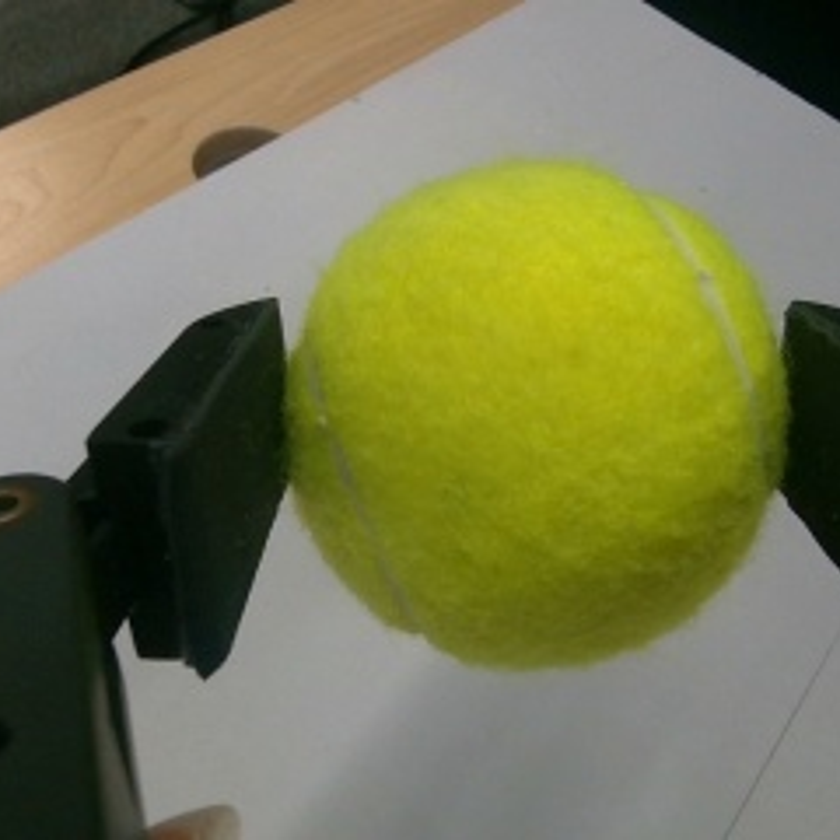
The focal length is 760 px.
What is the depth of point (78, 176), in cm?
33.7
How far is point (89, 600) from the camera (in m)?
0.06
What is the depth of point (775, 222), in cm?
36.2
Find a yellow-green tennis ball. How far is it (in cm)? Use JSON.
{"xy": [537, 393], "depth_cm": 6.9}
